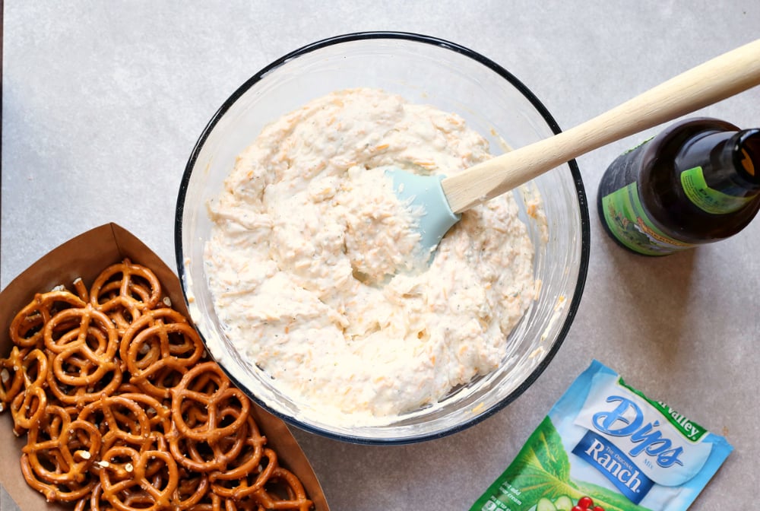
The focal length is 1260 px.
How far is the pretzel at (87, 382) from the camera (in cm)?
76.0
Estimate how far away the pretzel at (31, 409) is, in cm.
75.6
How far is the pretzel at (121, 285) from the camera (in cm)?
77.8
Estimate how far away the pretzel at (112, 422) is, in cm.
75.6
